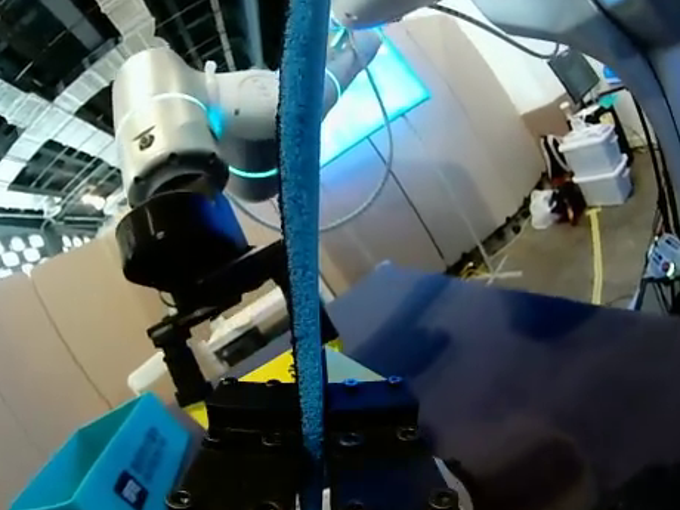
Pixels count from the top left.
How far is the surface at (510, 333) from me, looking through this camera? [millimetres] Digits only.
347
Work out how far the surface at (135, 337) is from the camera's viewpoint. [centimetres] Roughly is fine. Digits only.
203
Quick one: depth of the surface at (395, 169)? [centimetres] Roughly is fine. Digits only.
205
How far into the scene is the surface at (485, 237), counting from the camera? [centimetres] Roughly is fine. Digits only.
227
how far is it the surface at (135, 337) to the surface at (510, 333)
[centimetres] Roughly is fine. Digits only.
255
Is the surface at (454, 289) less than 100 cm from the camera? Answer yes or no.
yes
